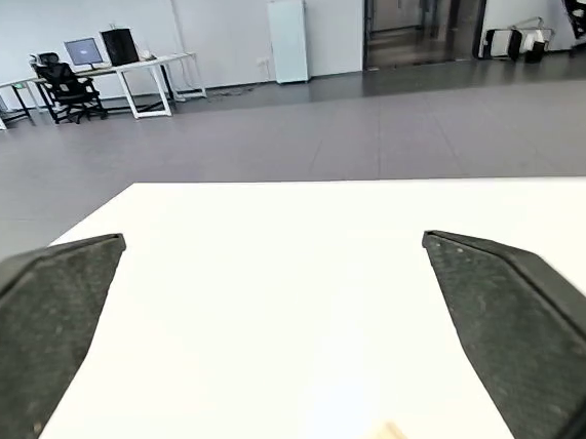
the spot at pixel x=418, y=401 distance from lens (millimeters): 195
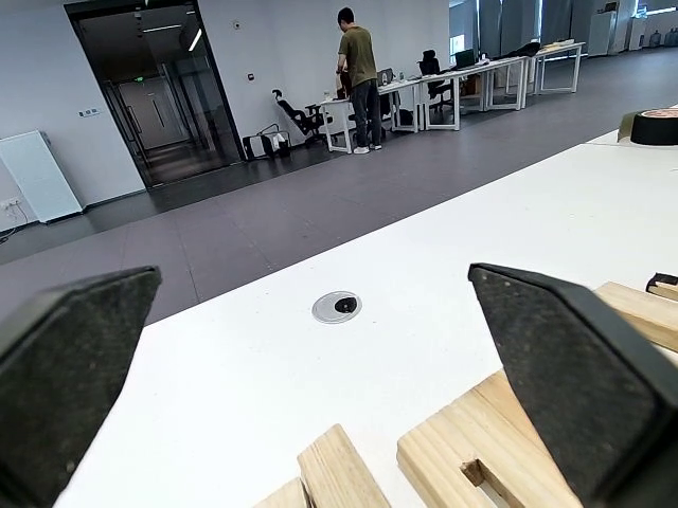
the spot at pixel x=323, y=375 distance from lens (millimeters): 311
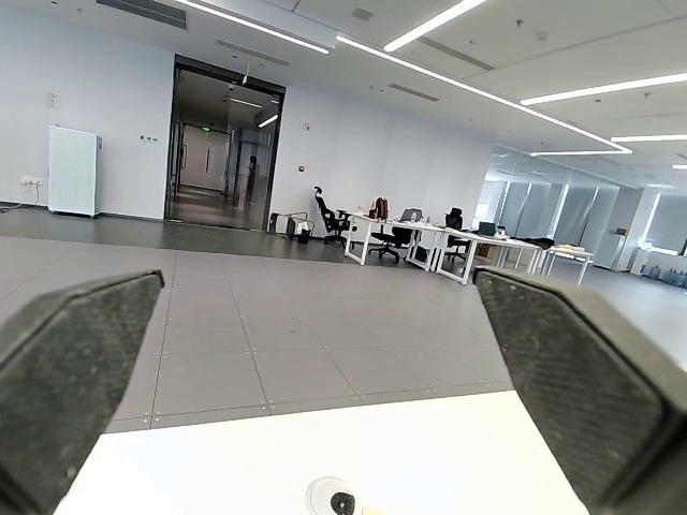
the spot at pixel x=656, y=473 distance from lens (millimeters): 60
